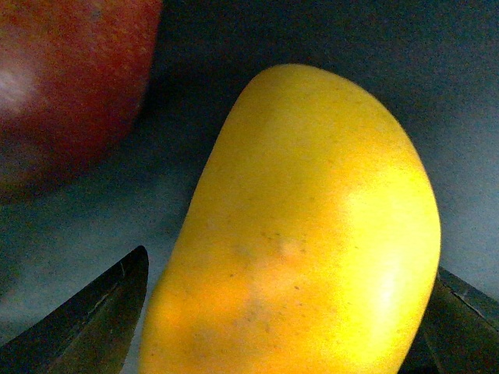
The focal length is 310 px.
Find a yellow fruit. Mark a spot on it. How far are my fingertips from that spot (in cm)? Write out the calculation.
Where the fingertips would meet: pixel (274, 260), depth ~ 10.0 cm
Yellow fruit: pixel (300, 272), depth ~ 6.0 cm
Forward = object depth - fingertip depth = 6.0 - 10.0 = -4.0 cm
Right of the fingertips ~ 0.2 cm
Down from the fingertips ~ -0.7 cm
Total distance = sqrt(forward**2 + right**2 + down**2) = sqrt((-4.0)**2 + 0.2**2 + (-0.7)**2) = 4.1 cm
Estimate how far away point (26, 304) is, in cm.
15.2
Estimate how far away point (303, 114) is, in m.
0.07
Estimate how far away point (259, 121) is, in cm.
6.9
